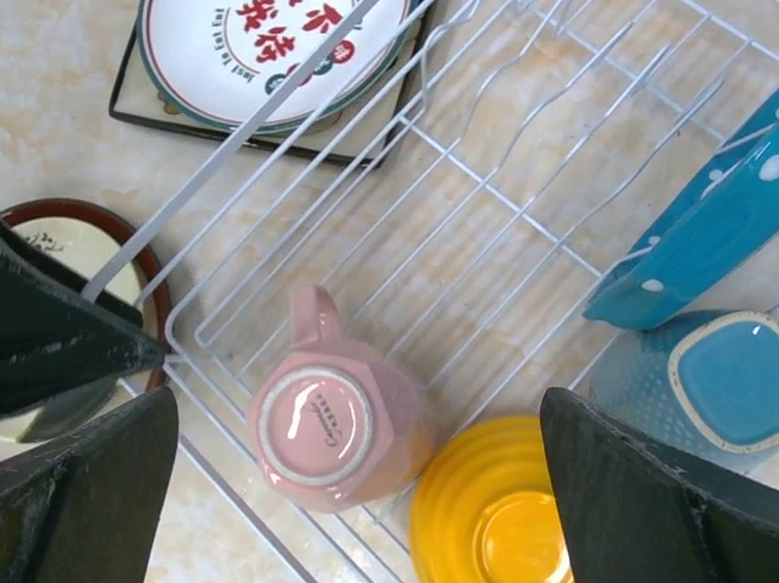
Q: To find the plate located at <228, 30> in a copy of this photo rotated 180 degrees, should you look on the right or left?
A: right
Q: To fix the centring error on the plate located at <228, 30>, should the camera be rotated right or left?
A: left
